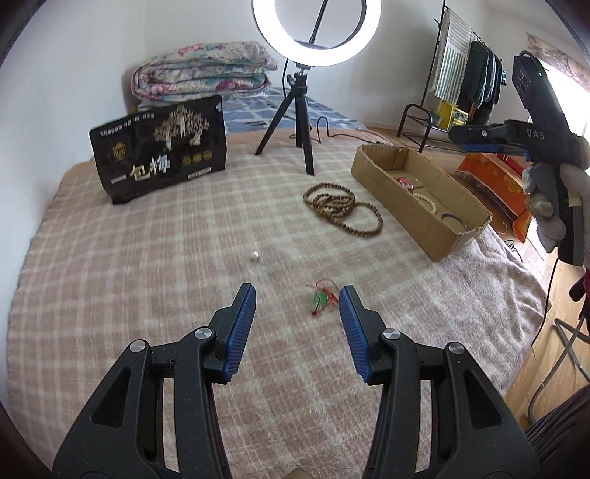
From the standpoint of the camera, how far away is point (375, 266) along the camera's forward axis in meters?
0.276

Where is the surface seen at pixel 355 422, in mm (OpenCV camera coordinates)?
(53, 167, 142)

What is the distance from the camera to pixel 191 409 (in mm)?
42

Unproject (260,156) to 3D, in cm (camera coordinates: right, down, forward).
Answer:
(-7.4, -16.0, 46.0)

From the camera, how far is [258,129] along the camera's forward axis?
63.7 cm

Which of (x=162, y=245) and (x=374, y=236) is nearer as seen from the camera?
(x=162, y=245)

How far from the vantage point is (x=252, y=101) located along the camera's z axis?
0.947 metres

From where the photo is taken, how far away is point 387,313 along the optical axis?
22.8cm

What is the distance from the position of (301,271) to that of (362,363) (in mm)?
188

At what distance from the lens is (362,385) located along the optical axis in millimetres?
169

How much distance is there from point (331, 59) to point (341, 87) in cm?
158.3

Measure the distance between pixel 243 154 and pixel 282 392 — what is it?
0.442m

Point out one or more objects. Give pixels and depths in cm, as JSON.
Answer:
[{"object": "green charm", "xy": [322, 299], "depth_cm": 23.3}]

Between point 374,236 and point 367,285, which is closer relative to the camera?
point 367,285

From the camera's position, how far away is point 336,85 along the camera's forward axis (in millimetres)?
1578

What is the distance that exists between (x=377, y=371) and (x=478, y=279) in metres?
0.338

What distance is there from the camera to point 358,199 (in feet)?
1.252

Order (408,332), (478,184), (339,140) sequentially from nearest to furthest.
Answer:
(408,332) → (339,140) → (478,184)
